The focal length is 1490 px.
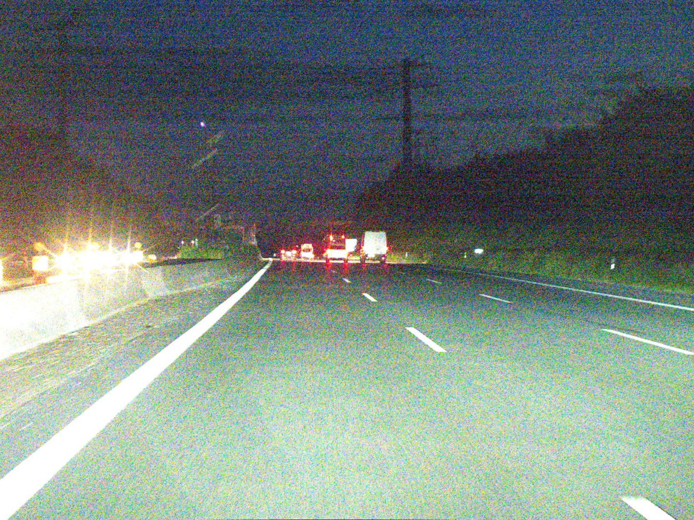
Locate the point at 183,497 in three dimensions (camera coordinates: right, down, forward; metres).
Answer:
(-0.96, 1.38, 8.71)

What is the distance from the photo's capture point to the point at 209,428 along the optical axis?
1187 centimetres

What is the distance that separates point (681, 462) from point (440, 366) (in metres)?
7.51

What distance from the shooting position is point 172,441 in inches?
439

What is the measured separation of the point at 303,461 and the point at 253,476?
0.69 meters

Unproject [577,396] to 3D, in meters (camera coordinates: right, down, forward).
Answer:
(2.27, 1.34, 14.69)

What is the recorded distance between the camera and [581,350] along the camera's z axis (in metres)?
20.9

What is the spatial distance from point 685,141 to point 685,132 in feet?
8.36

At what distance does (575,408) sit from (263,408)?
9.50 feet

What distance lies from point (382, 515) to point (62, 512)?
1.77 meters

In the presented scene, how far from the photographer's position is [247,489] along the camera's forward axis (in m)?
9.15

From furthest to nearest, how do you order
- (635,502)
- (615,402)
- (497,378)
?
1. (497,378)
2. (615,402)
3. (635,502)

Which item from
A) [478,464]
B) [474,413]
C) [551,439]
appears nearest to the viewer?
[478,464]

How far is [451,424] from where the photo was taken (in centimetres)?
1227

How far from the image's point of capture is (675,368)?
18191mm

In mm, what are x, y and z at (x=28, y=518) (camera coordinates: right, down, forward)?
(-1721, 1390, 8021)

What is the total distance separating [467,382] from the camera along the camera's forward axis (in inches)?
633

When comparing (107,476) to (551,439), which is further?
(551,439)

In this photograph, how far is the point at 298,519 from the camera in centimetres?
814

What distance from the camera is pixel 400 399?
14.1 metres

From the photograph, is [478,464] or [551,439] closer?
[478,464]

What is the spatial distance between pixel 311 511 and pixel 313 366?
30.5 feet

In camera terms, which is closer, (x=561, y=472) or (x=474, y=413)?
(x=561, y=472)
